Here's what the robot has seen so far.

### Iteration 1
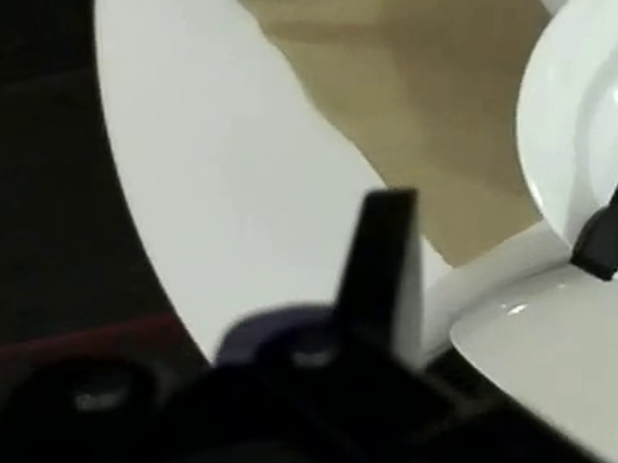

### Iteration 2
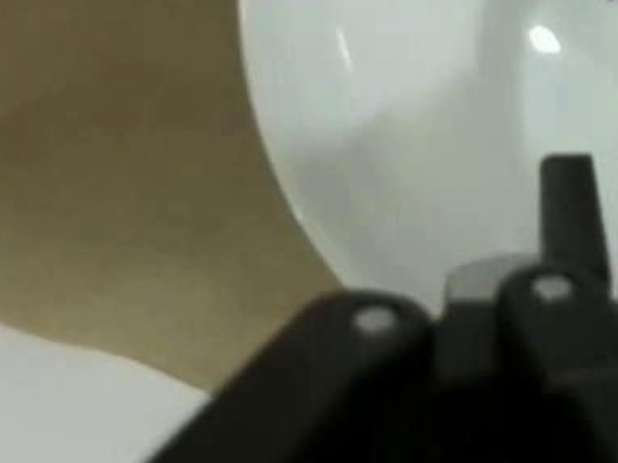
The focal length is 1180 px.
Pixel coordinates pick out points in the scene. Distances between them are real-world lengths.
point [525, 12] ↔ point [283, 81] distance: 0.067 m
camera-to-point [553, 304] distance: 0.122 m
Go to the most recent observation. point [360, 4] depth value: 0.176 m
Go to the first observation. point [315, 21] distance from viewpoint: 0.500 m
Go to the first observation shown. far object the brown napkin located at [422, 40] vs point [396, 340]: The brown napkin located at [422, 40]
